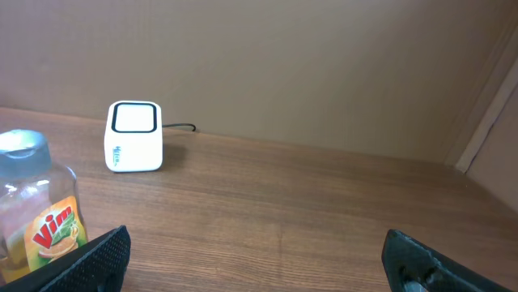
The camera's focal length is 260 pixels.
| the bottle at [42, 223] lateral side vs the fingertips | Left. |
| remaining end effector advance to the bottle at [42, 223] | 0.08 meters. |
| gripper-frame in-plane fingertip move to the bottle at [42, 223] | Left: 0.16 meters / down: 0.07 meters. |
